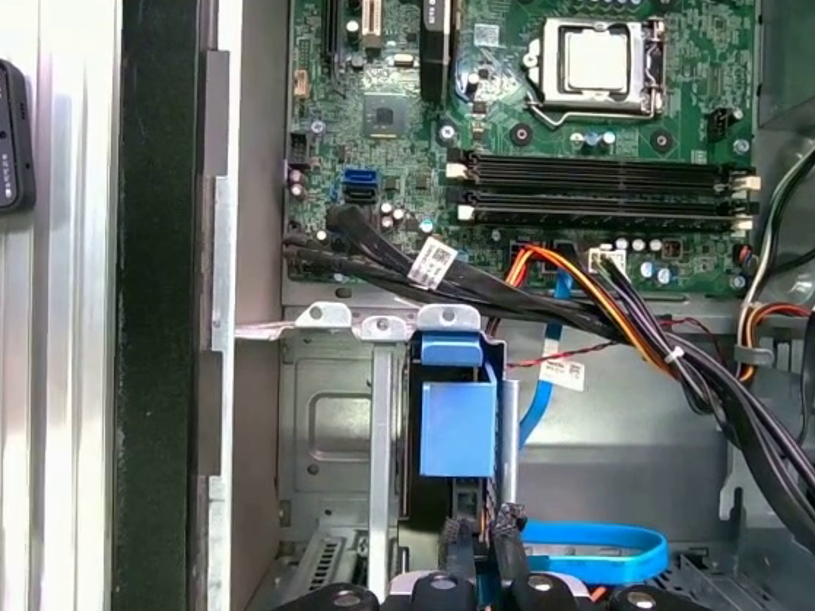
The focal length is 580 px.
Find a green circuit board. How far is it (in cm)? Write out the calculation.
Location: (710, 32)
Edge pixels: (290, 111), (751, 129)
Size in the image = √((751 − 290)² + (129 − 111)²) = 461 px
Actual size ≈ 24.3 cm
Distance = focal length × actual size / size in the image = 580 × 24.3 / 461 = 30.6 cm
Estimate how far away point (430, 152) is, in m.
0.30
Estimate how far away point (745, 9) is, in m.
0.31
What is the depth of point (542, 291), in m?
0.30
